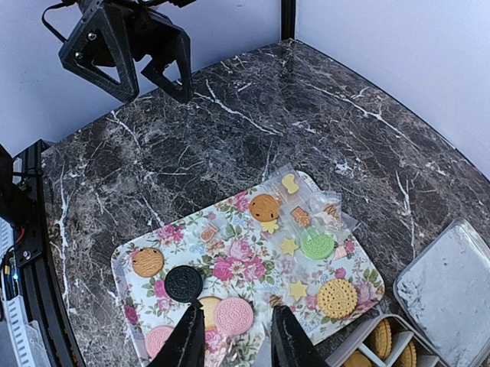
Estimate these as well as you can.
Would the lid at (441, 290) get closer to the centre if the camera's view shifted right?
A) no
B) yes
B
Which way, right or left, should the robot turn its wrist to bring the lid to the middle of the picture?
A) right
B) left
A
